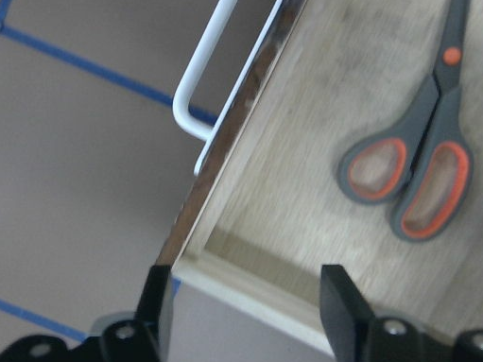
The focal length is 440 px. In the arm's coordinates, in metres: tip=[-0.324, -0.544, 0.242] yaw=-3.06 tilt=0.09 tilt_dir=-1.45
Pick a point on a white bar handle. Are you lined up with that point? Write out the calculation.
White bar handle: pixel (188, 124)
Spot straight below the gripper: (231, 249)
Offset right in the image ≈ -0.026 m
Offset up in the image ≈ 0.078 m
Image right, in the arm's axes = (cos(yaw), sin(yaw)) = (cos(-3.06), sin(-3.06)) = (-0.997, -0.082)
Image up, in the arm's axes = (-sin(yaw), cos(yaw)) = (0.082, -0.997)
Move = offset right * image right + offset up * image up = -0.026 * (-0.997, -0.082) + 0.078 * (0.082, -0.997) = (0.032, -0.076) m
Target = tip + move = (-0.324, -0.544) + (0.032, -0.076) = (-0.292, -0.620) m
Length of the move = sqrt(0.032^2 + (-0.076)^2) = 0.082 m
Lined up (within 0.02 m)? 0.082 >= 0.02, so no
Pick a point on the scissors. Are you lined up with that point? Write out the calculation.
Scissors: pixel (420, 158)
Spot straight below the gripper: (231, 249)
Offset right in the image ≈ 0.115 m
Offset up in the image ≈ 0.058 m
Image right, in the arm's axes = (cos(yaw), sin(yaw)) = (cos(-3.06), sin(-3.06)) = (-0.997, -0.082)
Image up, in the arm's axes = (-sin(yaw), cos(yaw)) = (0.082, -0.997)
Move = offset right * image right + offset up * image up = 0.115 * (-0.997, -0.082) + 0.058 * (0.082, -0.997) = (-0.110, -0.067) m
Target = tip + move = (-0.324, -0.544) + (-0.110, -0.067) = (-0.434, -0.611) m
Length of the move = sqrt((-0.110)^2 + (-0.067)^2) = 0.129 m
Lined up (within 0.02 m)? 0.129 >= 0.02, so no
